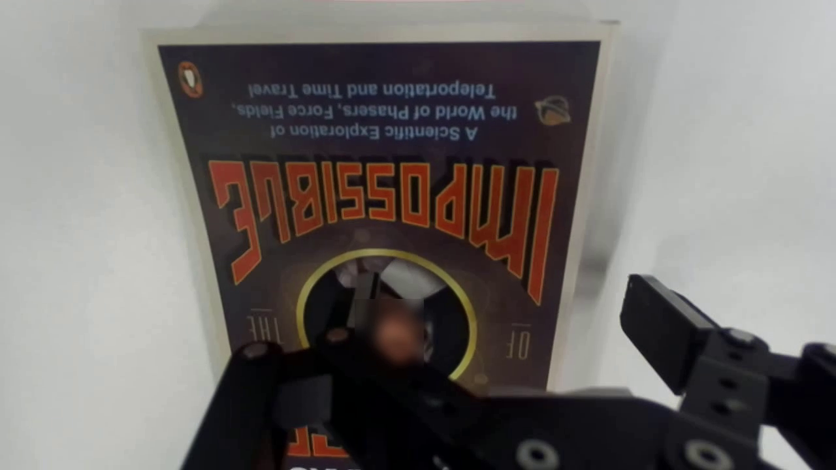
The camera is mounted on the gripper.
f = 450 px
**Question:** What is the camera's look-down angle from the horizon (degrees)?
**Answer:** 64

